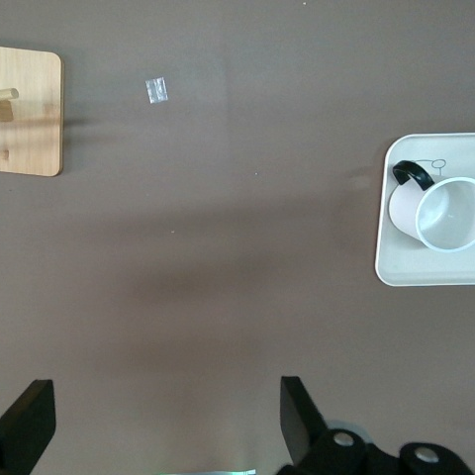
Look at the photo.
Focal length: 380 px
Q1. If the robot's leftward approach in the camera view was meant to end in line with the black loop handle, which error did it make, stopped short or overshot?
(A) overshot
(B) stopped short
A1. A

Q2. Is the right half of the image free of the black loop handle?
(A) no
(B) yes
A2. A

